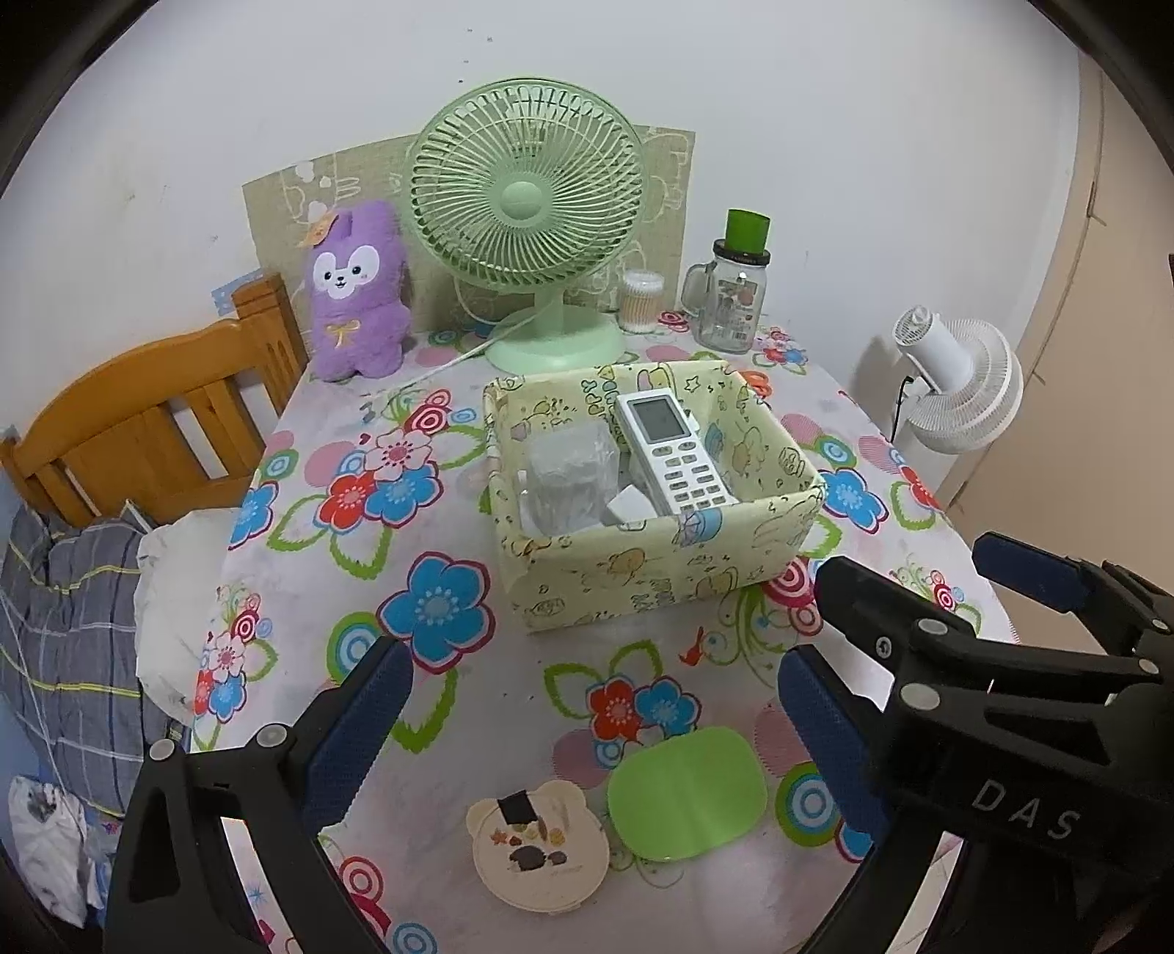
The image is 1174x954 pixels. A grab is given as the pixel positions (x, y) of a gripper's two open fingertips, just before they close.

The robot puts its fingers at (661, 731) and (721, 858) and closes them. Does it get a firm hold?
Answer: Yes

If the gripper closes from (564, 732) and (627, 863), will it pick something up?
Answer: No

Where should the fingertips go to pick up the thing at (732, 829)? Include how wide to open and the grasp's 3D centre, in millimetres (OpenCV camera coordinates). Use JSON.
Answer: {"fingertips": [[662, 730], [714, 861]], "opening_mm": 90, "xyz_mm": [56, 164, 220]}

